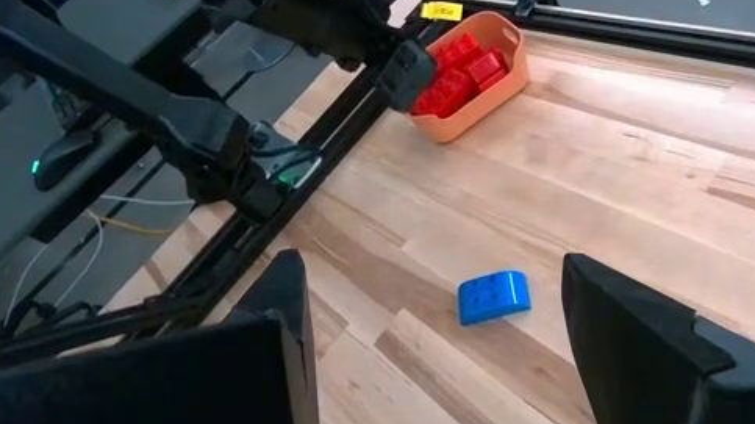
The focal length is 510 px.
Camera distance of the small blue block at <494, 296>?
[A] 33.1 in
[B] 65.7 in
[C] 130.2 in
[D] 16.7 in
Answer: [D] 16.7 in
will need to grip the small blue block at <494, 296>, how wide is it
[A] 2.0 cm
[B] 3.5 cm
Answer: [B] 3.5 cm
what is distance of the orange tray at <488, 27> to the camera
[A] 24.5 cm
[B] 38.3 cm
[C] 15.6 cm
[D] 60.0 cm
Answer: [D] 60.0 cm
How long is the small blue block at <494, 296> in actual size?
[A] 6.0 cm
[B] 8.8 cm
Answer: [A] 6.0 cm
